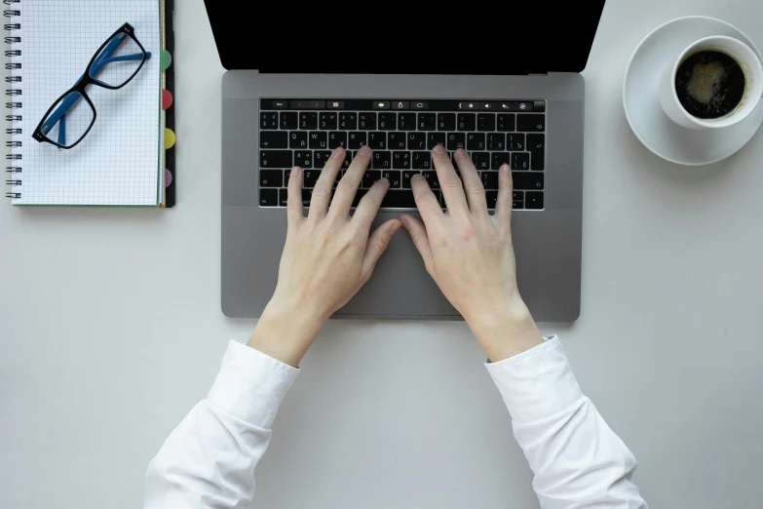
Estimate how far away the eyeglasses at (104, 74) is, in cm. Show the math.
Edge pixels: (133, 27), (39, 141)
Actual size ≈ 21.6 cm
Size in pixels = √((133 - 39)² + (141 - 27)²) = 148 px
Focal length ≈ 520 px
Distance from the camera = focal length × actual size / size in pixels = 520 × 21.6 / 148 = 75.9 cm
